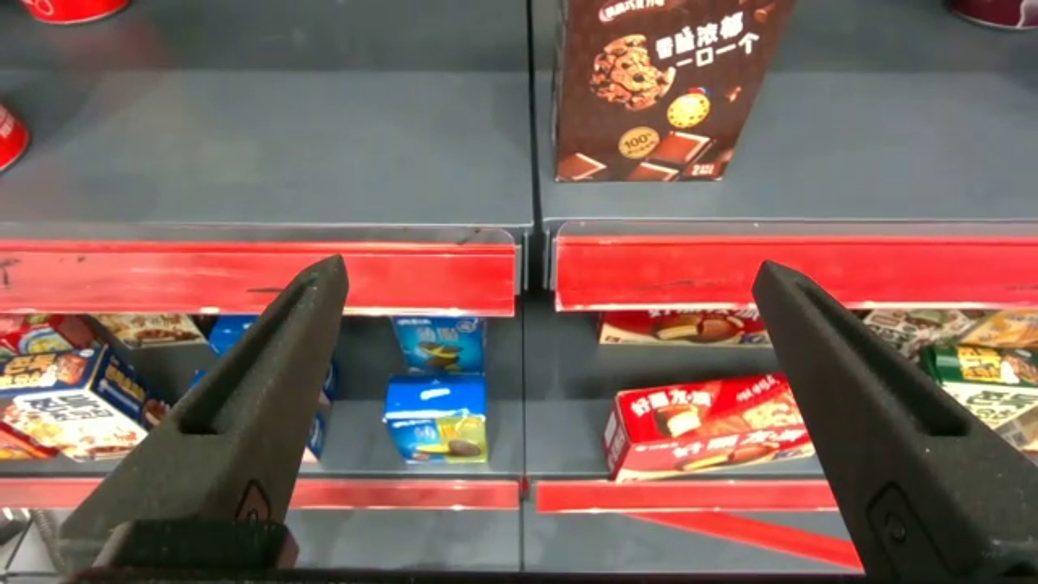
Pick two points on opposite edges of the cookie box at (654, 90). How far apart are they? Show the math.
Actual span ≈ 9.2 cm
Opposite edges: (555, 90), (756, 90)
Apparent span = 756 - 555 = 201 px
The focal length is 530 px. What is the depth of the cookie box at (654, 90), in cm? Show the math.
Depth = focal length × actual span / apparent span = 530 × 9.2 / 201 = 24.3 cm
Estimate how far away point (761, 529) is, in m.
0.84
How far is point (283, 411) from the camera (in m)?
0.09
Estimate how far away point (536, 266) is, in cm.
28.7
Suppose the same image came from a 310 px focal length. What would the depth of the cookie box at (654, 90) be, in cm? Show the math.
Depth = focal length × actual span / apparent span = 310 × 9.2 / 201 = 14.2 cm
